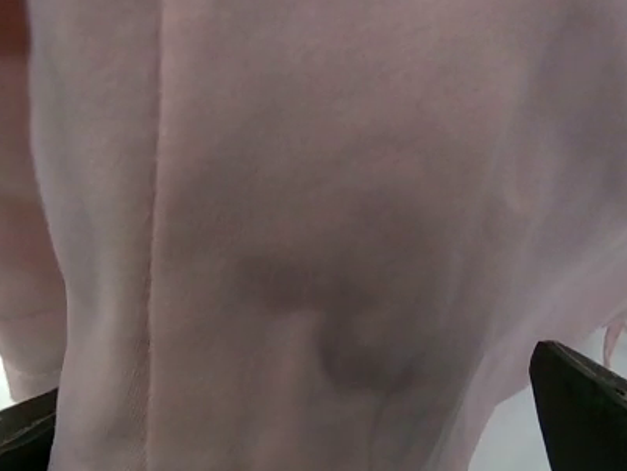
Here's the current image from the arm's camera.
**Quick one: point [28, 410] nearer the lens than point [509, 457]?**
Yes

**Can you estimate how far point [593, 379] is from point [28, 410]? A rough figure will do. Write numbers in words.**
Four inches

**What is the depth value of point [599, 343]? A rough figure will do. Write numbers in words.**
Sixteen inches

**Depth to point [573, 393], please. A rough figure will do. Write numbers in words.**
Five inches

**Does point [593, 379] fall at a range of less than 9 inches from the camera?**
Yes

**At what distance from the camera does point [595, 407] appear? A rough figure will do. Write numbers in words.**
Four inches

